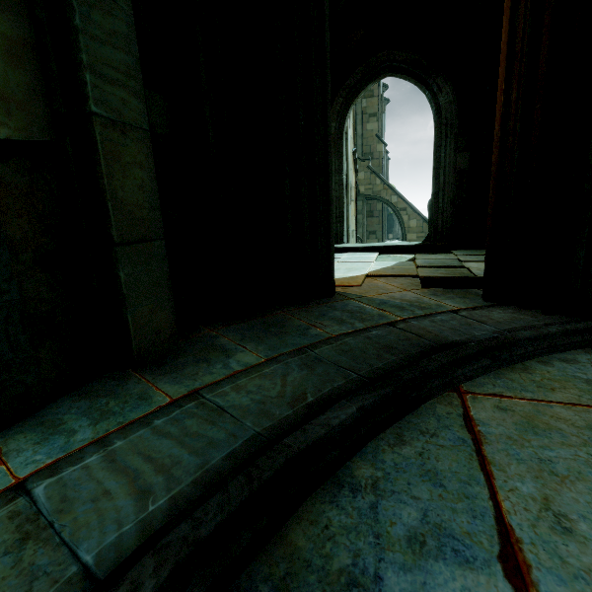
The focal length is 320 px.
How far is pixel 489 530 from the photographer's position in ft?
3.67

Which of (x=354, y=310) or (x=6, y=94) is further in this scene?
(x=354, y=310)

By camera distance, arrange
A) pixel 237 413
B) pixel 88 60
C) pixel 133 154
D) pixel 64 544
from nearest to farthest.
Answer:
pixel 64 544 < pixel 237 413 < pixel 88 60 < pixel 133 154

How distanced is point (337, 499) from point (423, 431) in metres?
0.61

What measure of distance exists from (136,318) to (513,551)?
91.8 inches

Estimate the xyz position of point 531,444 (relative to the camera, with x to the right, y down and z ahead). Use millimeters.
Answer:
(1091, 688, 1500)

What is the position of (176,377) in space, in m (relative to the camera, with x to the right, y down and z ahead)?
(-0.82, 0.55, 2.16)

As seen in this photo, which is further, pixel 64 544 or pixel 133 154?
pixel 133 154

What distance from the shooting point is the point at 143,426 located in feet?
5.44

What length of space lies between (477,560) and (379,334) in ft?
5.85

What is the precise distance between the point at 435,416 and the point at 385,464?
0.48 metres

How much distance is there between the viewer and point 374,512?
1201 mm

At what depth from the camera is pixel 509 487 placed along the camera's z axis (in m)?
1.28

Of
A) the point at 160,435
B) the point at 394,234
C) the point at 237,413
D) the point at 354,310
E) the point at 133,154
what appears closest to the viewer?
the point at 160,435

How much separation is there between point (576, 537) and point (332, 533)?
810mm

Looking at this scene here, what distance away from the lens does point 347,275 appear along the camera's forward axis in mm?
5263

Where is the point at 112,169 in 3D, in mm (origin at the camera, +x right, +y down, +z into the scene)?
(-1211, -839, 2049)

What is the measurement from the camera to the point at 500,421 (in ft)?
5.46

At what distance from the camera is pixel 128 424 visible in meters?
1.68

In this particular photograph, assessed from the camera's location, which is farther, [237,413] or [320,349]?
[320,349]

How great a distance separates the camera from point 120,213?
83.5 inches

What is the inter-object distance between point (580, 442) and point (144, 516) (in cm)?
190

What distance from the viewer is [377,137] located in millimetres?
29216
